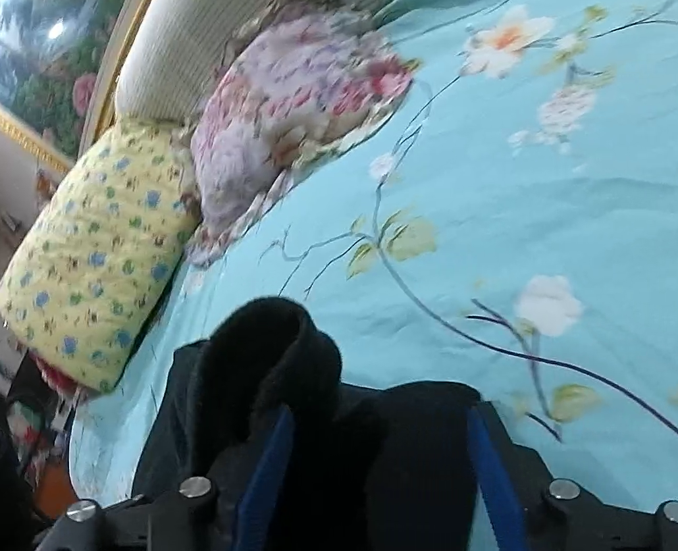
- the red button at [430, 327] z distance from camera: Not found
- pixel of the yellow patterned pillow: [100, 254]
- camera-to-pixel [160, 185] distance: 0.708 metres
